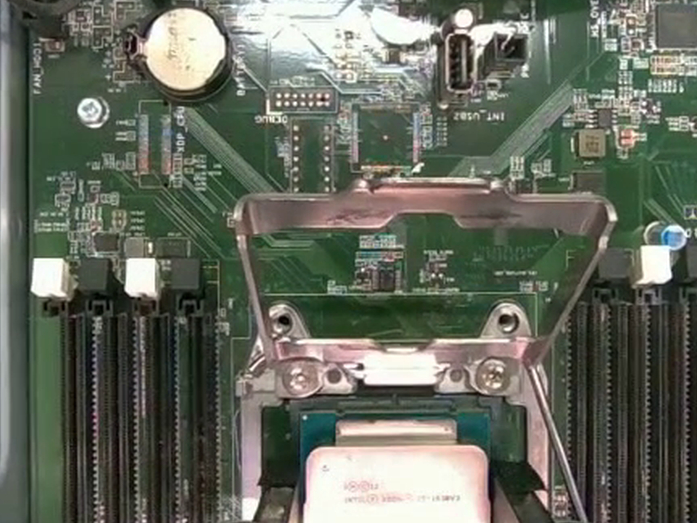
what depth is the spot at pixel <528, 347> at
~16.0 cm.
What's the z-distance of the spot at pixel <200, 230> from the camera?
~16.0 cm.
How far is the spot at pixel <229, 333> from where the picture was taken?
~16.0 cm.
